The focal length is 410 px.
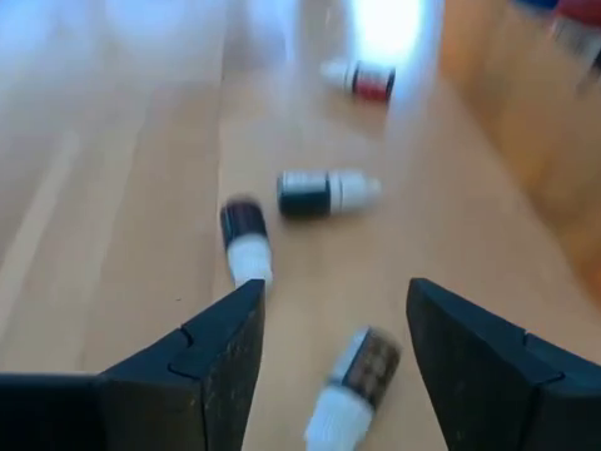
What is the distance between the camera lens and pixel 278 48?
31.6 centimetres

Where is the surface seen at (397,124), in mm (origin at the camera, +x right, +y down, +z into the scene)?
(59, -62, 249)

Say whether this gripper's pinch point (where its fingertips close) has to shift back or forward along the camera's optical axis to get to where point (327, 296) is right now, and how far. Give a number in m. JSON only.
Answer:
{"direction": "forward", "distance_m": 0.056}

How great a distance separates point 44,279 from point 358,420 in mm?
139

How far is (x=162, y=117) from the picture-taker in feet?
0.819

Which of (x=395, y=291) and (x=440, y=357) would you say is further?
(x=395, y=291)

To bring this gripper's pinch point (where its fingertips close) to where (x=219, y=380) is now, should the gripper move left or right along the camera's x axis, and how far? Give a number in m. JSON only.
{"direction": "left", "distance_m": 0.021}

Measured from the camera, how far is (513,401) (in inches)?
2.42

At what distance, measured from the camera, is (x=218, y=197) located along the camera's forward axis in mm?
203

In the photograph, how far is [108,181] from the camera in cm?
20.9

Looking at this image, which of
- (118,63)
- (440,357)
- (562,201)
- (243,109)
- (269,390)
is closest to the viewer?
(440,357)

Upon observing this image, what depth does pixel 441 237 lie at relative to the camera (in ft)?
0.620

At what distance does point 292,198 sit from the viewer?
18.2cm

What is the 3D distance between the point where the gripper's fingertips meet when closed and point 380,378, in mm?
41

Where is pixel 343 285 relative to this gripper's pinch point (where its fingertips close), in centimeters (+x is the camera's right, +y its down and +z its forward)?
(1.1, 0.5, 6.0)

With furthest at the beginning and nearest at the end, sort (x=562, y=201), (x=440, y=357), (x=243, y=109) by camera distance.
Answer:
(x=243, y=109) > (x=562, y=201) > (x=440, y=357)

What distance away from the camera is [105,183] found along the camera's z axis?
0.208m

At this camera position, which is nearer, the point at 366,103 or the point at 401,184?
the point at 401,184

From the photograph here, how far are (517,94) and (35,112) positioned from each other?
0.925 feet

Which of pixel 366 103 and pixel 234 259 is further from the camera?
pixel 366 103

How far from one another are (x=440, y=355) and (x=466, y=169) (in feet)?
0.530

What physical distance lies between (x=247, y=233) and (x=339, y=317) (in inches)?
1.97

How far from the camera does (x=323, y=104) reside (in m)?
0.263

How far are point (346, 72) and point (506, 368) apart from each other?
232 mm

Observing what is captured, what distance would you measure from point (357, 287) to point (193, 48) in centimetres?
24.3

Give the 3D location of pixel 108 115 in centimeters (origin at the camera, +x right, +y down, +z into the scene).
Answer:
(-12.0, -6.9, 25.0)

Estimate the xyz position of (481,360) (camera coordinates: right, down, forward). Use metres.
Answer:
(0.031, 0.023, 0.070)
